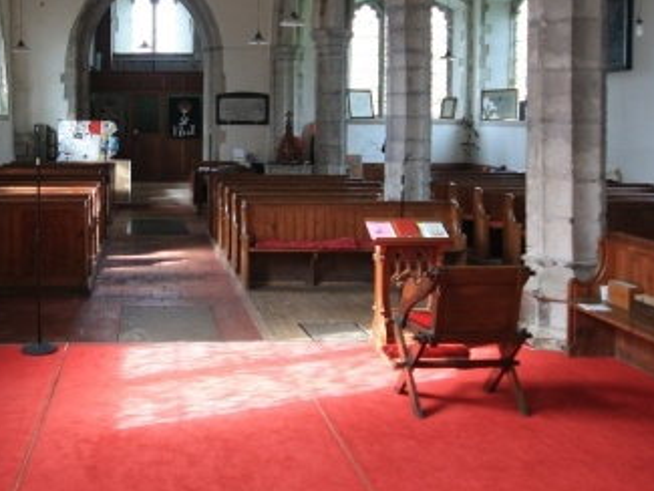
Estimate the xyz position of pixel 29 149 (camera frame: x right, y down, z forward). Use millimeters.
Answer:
(-5639, -1770, 15062)

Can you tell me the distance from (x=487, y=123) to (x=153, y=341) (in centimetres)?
1238

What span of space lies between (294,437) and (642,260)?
2506 mm

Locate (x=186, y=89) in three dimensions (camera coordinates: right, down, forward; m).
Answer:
(-3.12, -3.45, 18.10)

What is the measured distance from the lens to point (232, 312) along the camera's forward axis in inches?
243

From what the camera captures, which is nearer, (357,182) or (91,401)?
(91,401)

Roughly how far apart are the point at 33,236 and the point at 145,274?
145 cm

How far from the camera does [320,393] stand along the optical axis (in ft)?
14.0

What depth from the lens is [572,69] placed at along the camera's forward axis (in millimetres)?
5262

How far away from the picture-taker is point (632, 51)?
1143cm

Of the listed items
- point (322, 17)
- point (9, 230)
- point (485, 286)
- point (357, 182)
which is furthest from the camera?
point (322, 17)

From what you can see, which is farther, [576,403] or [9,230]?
[9,230]

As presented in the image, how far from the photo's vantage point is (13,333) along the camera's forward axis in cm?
529

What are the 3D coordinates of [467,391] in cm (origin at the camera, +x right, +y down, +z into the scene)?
(64, 68, 441)

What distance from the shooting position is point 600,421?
4.15 metres

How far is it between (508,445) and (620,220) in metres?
4.06

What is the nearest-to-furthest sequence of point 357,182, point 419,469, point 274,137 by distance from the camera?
point 419,469 → point 357,182 → point 274,137

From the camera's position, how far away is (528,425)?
13.2ft

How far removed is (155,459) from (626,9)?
10015 millimetres

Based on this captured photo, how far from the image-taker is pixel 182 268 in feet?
26.2

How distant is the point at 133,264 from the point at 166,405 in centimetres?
443

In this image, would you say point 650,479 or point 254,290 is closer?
point 650,479

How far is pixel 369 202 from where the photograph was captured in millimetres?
7377
